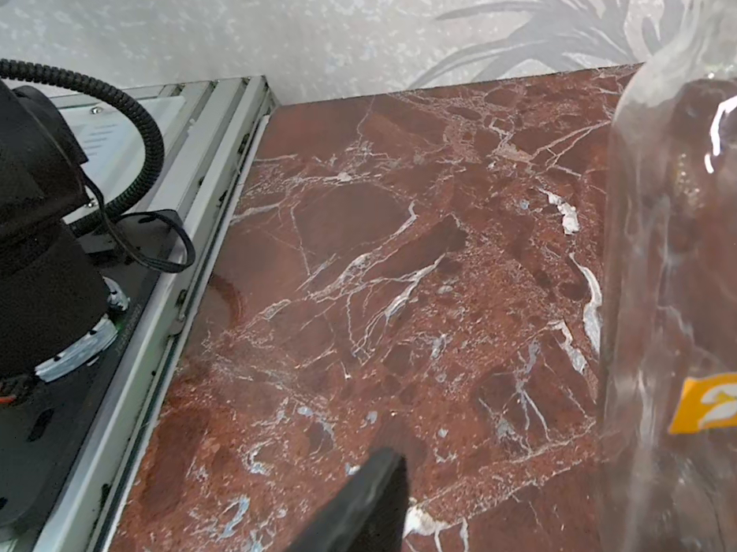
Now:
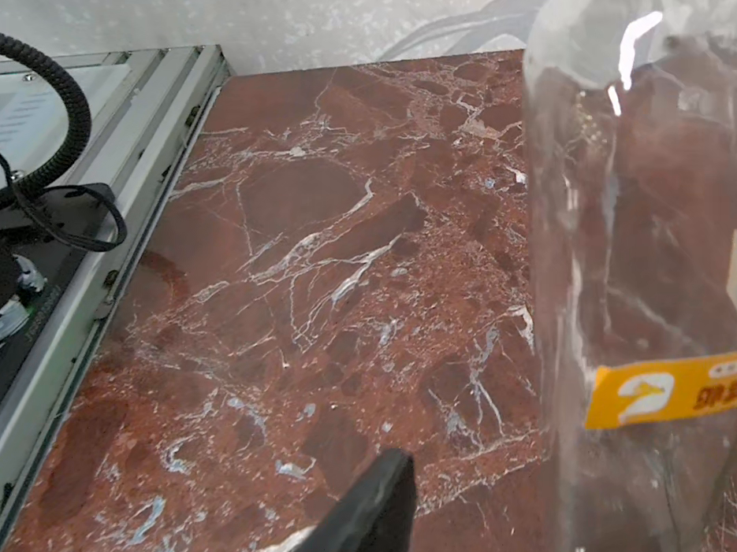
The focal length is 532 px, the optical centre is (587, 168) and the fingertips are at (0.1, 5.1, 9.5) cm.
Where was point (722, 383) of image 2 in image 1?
out of view
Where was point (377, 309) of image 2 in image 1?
[427, 324]
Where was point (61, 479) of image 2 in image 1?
[157, 479]
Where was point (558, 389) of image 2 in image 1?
[644, 398]
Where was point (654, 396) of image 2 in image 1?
[728, 404]
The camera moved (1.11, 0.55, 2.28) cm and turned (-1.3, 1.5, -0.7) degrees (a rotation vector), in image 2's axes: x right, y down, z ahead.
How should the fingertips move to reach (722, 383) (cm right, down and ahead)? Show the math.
Match in image 1: out of view, so can't triangulate
Estimated depth ~ 10.7 cm
Right of the camera ~ 2.7 cm
Down from the camera ~ 4.0 cm
From the fingertips = (right, down, depth) - fingertips = (2.7, 4.0, 10.7) - (0.1, 5.1, 9.5) = (2.6, -1.1, 1.2) cm
If I closed now, would that point be between the fingertips? no
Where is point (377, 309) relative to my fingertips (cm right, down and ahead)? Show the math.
Match in image 1: (427, 324)
Lens distortion: small
With the camera's turn undone = (427, 324) rotated by (1.3, -1.5, 0.7) degrees = (411, 310)
Shift in x = 411 - 377 = 34 px
Pixels from centre = 411 - 587 = -176 px
Depth = (focal length * move right - pixels from centre * move ahead) / shift = (532 * 1.11 - (-176) * 2.28) / 34 = (590.52 - (-401.28)) / 34 = 991.8 / 34 = 29.2 cm
Right of the camera ~ -11.5 cm
Down from the camera ~ 7.2 cm
From the fingertips = (right, down, depth) - fingertips = (-11.5, 7.2, 29.2) - (0.1, 5.1, 9.5) = (-11.6, 2.1, 19.7) cm
If I closed now, would that point be between the fingertips? no
